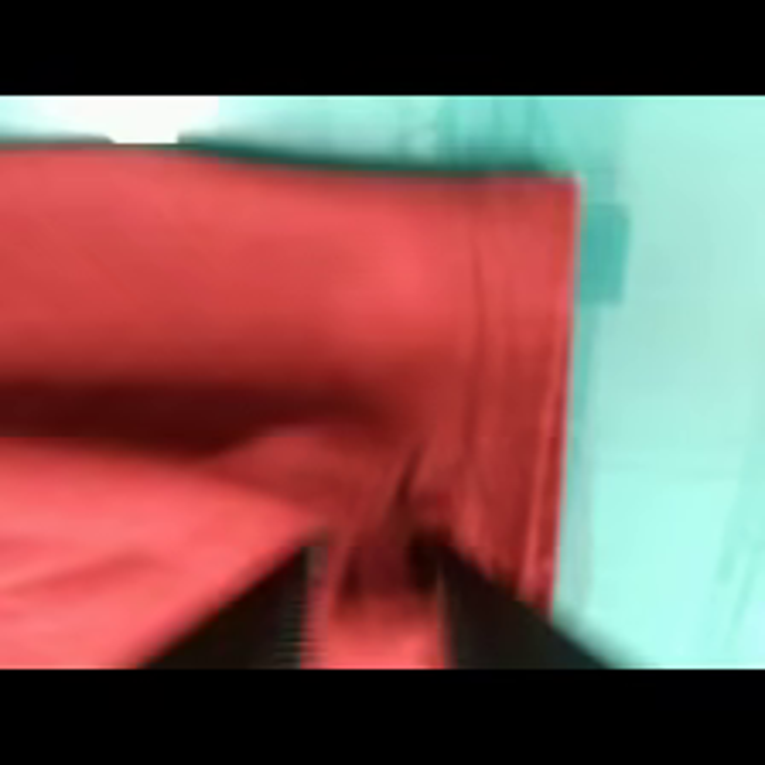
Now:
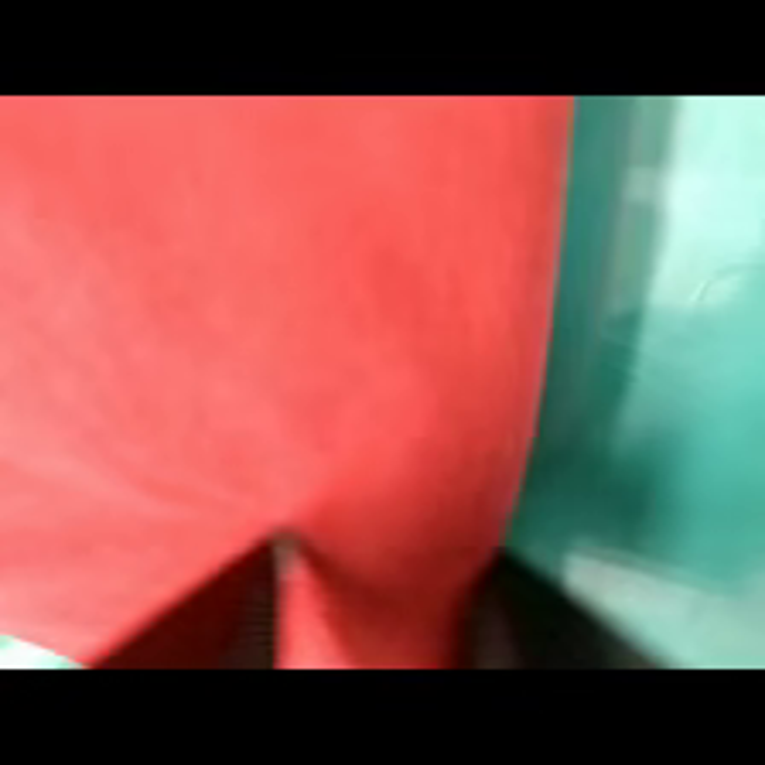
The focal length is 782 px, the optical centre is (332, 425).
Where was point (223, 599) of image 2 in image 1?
on the gripper
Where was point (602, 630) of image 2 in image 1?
on the gripper
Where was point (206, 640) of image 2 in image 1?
on the gripper
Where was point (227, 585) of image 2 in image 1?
on the gripper
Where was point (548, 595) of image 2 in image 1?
on the gripper
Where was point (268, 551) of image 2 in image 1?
on the gripper
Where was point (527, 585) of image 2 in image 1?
on the gripper
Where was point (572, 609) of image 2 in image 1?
on the gripper
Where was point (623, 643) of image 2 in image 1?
on the gripper
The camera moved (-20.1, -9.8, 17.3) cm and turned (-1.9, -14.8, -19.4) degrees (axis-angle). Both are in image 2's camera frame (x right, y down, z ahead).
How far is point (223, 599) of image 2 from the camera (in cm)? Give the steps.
Same point in image 1: it moves with the camera, so can't triangulate
Estimated depth ≈ 12.7 cm
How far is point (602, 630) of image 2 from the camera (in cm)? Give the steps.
Same point in image 1: it moves with the camera, so can't triangulate
Estimated depth ≈ 11.8 cm
